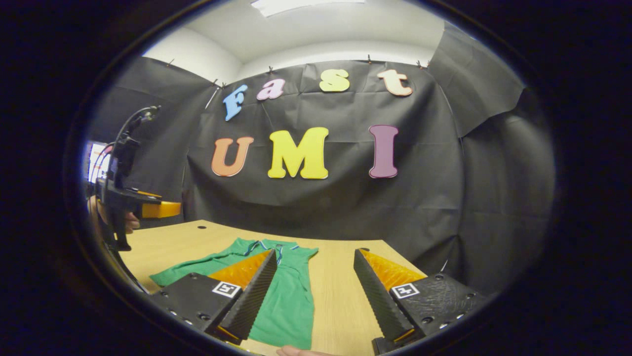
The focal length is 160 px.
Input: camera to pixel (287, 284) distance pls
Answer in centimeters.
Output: 35 cm
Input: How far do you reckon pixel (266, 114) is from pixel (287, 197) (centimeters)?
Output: 65 cm
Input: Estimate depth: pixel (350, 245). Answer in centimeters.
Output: 69 cm
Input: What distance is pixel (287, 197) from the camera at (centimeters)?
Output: 85 cm
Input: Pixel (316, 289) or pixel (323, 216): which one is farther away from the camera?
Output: pixel (323, 216)
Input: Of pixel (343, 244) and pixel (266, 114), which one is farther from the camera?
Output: pixel (266, 114)
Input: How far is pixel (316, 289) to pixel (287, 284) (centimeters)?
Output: 8 cm
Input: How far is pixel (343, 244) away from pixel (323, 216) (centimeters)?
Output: 20 cm
